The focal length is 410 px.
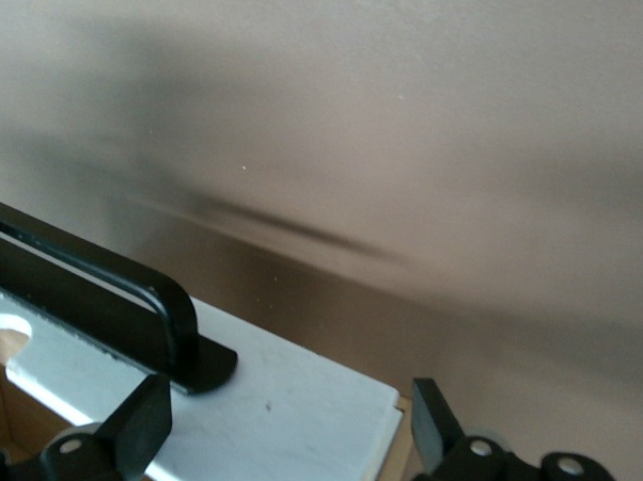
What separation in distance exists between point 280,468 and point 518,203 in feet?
0.604

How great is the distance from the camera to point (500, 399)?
0.279m

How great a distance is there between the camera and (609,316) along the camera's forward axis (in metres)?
0.231

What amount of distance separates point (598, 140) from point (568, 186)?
2.6 centimetres

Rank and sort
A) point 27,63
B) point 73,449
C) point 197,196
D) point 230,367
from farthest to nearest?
point 27,63 > point 197,196 > point 230,367 > point 73,449

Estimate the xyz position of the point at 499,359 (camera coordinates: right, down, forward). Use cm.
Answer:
(11.6, 7.8, 26.9)

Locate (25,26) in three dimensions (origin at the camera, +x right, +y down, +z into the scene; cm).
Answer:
(-25.9, -18.8, 35.7)

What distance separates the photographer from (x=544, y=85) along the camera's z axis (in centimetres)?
20.7

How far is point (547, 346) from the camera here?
25.2 centimetres

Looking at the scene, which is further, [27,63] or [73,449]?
[27,63]

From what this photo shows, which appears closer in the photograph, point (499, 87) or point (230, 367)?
point (230, 367)

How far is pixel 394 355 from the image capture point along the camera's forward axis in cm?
30.4

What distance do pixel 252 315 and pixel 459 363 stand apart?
17.1cm

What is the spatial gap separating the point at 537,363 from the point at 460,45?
0.642ft

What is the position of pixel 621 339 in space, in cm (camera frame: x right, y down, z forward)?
(17.0, 5.6, 23.2)

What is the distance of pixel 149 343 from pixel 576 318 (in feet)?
0.752

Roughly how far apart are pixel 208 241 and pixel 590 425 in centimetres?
30.1

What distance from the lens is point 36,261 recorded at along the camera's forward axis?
0.202 m

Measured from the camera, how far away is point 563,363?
251mm

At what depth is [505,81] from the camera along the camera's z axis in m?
0.213

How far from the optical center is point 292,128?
0.909 feet

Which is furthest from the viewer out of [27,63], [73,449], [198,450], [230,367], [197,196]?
[27,63]

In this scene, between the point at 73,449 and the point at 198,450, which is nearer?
the point at 73,449
